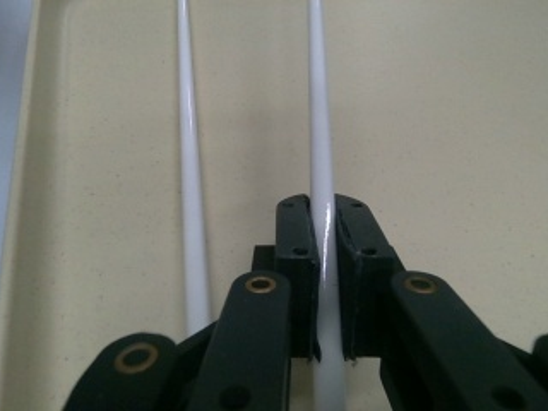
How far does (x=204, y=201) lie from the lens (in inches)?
4.72

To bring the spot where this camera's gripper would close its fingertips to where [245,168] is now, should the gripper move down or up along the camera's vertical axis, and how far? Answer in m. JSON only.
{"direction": "up", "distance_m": 0.020}

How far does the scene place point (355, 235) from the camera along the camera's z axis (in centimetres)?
8.3

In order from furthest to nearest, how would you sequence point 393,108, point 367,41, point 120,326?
1. point 367,41
2. point 393,108
3. point 120,326

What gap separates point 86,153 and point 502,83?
177mm

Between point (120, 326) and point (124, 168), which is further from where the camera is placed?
point (124, 168)

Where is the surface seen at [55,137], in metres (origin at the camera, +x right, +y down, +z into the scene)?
(-0.073, -0.023, 0.125)

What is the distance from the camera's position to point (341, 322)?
0.082 metres

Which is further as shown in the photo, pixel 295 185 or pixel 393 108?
pixel 393 108

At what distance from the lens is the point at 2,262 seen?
0.095 metres

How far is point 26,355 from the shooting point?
0.091 m

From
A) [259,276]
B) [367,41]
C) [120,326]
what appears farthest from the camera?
[367,41]

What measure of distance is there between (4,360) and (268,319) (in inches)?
2.68

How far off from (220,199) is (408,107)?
0.089 m

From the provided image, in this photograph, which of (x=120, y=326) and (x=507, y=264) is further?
(x=507, y=264)

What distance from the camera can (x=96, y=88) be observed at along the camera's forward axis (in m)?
0.140

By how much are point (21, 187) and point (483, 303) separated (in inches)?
5.51

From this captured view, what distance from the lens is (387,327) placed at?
0.073m

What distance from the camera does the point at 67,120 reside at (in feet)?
0.429

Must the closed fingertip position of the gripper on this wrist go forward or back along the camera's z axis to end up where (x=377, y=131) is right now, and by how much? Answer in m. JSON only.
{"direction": "forward", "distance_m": 0.031}

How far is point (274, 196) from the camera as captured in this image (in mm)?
122

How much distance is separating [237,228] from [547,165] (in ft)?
0.411

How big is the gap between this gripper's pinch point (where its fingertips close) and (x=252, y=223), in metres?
0.019

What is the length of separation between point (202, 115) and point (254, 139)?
2.2cm

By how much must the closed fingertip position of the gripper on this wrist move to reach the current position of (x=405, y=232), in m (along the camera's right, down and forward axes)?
(0.031, 0.001, 0.008)

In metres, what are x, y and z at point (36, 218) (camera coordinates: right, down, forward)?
(-0.068, 0.004, 0.107)

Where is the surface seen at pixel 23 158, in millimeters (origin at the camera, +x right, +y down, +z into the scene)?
(-73, -14, 109)
